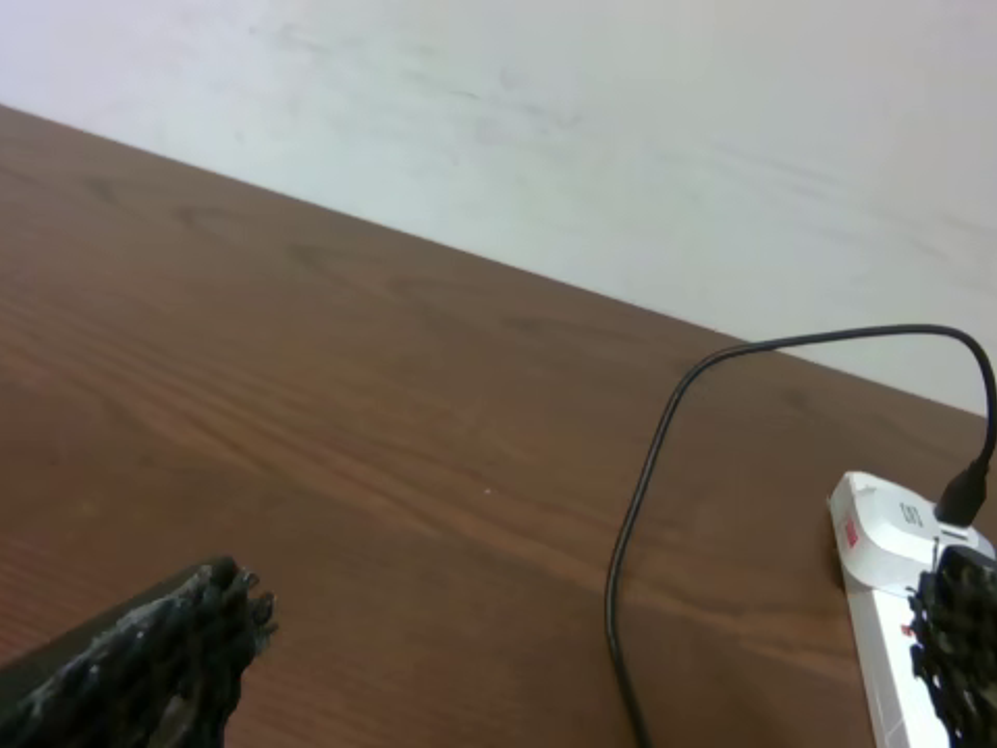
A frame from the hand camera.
Determine whether the white adapter is positioned to the right of the gripper in the frame.
Answer:
Yes
Along the approach axis only, how far from the fingertips to the white adapter?
Answer:
19.1 cm
